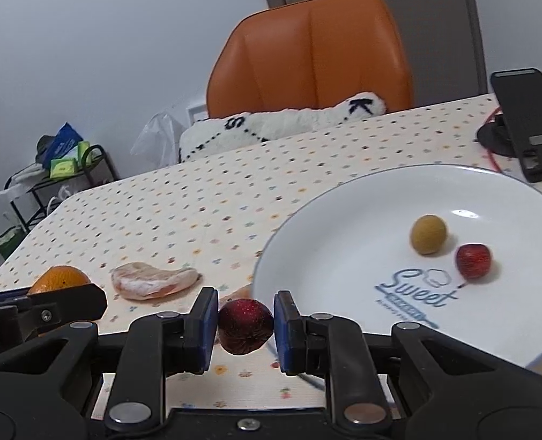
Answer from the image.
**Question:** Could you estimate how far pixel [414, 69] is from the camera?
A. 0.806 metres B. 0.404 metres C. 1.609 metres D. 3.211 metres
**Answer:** C

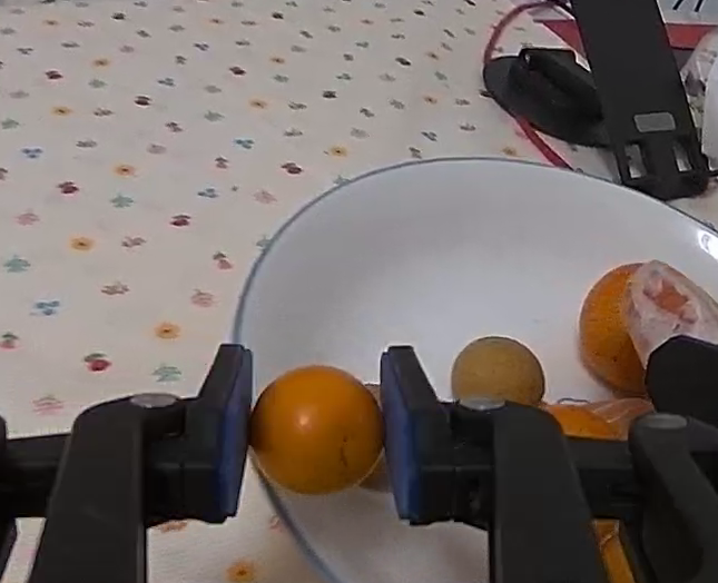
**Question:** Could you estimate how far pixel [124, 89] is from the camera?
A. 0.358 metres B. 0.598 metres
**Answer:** A

